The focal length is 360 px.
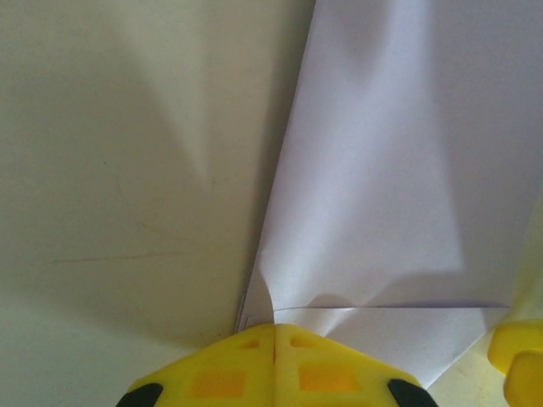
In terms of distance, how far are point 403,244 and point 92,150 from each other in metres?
0.082

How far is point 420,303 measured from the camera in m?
0.112

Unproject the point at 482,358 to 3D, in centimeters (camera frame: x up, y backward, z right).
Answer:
(-5.7, -13.1, 7.7)

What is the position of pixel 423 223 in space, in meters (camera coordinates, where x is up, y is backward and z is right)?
(-0.006, -0.104, 0.044)

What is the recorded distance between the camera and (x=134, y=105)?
69mm

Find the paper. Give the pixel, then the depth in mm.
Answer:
(407,172), 97 mm

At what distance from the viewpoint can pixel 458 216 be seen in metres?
0.109

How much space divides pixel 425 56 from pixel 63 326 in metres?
0.103

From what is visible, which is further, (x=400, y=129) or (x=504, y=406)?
(x=504, y=406)

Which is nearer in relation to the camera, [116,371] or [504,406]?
[116,371]

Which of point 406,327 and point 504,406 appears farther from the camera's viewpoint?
point 504,406

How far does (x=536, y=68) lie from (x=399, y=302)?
79 millimetres

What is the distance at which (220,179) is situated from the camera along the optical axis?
78mm

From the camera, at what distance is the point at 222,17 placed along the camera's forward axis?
0.233 feet

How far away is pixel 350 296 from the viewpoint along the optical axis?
0.329ft

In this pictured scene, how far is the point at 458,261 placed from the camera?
11.4 centimetres

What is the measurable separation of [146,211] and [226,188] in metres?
0.017

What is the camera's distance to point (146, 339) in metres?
0.080
